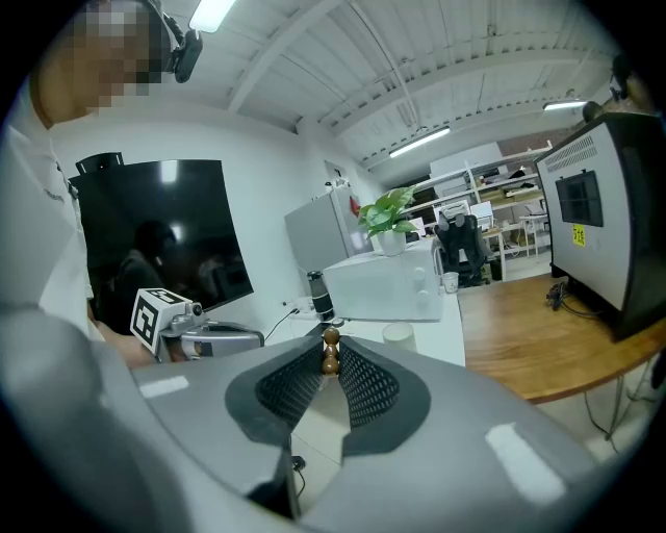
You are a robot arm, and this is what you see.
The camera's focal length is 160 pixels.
If you stretched a string from the spot at (202, 194) straight to the spot at (370, 366), how long would it be? Spell it out.
Answer: eighty-eight centimetres
The spot at (460, 160) is how far from the camera? Spell it out.
Answer: two hundred eighty-two centimetres
Could you estimate how far the cup at (398, 333) is from the camera? Spell it out. If it isn't there, say 'absent'.
Answer: thirty-six centimetres
